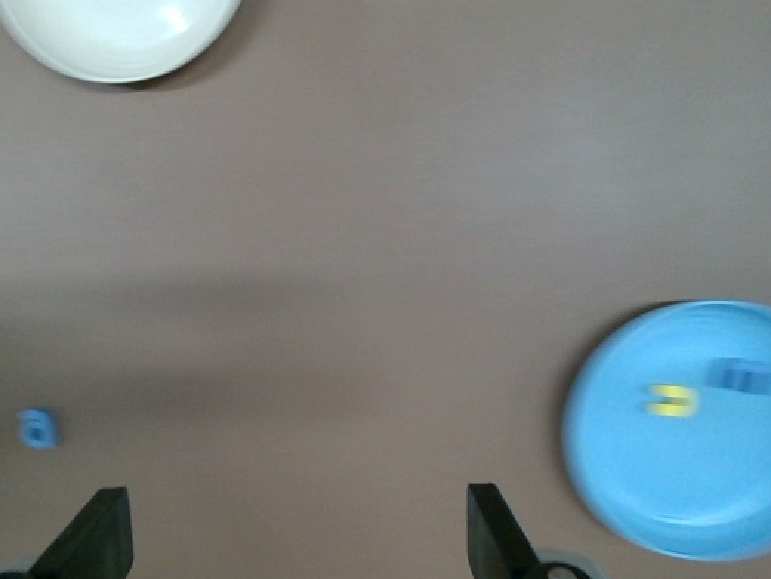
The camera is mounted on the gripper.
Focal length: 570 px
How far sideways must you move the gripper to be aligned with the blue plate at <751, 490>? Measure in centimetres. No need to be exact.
Measured sideways from the fingers, the position of the blue plate at <751, 490> is 33 cm to the right.

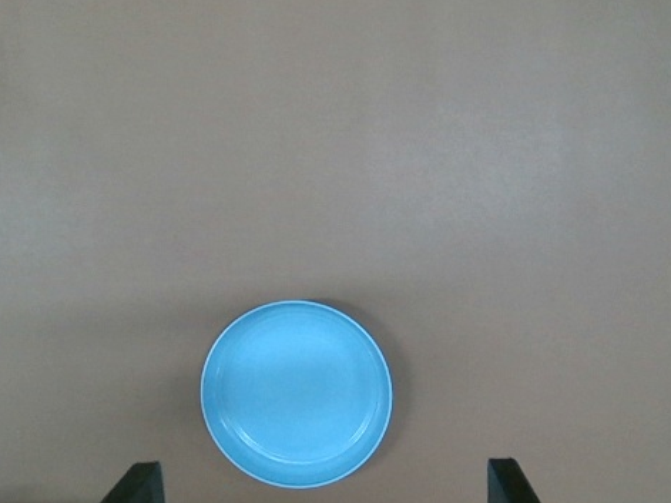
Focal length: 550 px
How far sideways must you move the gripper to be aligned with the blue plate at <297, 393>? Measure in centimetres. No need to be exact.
Measured sideways from the fingers, the position of the blue plate at <297, 393> is 6 cm to the left.

